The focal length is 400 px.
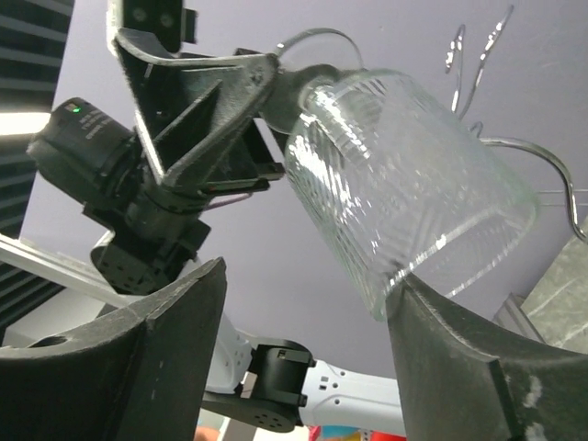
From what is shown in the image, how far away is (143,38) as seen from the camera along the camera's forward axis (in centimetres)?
23.0

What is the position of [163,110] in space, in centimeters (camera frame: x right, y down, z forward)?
(-6.9, -5.8, 21.6)

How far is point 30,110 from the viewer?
2.628 meters

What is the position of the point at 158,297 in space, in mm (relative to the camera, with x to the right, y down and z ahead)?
(-35, 20, 105)

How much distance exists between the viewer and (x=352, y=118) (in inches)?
5.15

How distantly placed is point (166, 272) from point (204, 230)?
4.9cm

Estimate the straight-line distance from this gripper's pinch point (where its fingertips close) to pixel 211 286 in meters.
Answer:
0.035

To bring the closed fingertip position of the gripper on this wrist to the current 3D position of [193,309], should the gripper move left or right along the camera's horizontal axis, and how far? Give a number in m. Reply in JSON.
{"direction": "left", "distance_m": 0.031}

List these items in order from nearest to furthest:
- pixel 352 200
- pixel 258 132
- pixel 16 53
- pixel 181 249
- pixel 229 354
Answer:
1. pixel 352 200
2. pixel 258 132
3. pixel 181 249
4. pixel 229 354
5. pixel 16 53

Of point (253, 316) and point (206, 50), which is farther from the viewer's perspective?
point (253, 316)

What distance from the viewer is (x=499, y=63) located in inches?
22.25

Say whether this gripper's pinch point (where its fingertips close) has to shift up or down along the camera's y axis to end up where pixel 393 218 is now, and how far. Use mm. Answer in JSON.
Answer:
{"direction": "up", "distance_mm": 19}

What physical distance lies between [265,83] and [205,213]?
0.590m

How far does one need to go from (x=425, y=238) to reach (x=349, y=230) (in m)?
0.023

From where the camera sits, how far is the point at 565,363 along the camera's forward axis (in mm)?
40

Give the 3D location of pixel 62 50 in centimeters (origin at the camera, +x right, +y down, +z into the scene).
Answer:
(-148.9, -109.1, 263.1)

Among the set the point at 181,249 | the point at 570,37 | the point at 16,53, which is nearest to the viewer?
the point at 181,249

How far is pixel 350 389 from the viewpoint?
1.482 feet

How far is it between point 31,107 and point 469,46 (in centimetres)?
286.7

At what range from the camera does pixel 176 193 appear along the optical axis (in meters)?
0.276

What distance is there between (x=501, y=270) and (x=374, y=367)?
30.6 cm

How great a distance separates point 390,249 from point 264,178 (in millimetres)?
147

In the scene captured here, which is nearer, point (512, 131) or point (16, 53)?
point (512, 131)

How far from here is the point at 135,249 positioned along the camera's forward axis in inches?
13.26

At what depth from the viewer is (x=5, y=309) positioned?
10.733 feet

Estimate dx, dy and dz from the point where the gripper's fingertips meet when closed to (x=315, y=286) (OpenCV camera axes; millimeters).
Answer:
(38, 105, 597)

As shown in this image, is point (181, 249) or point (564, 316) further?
point (564, 316)
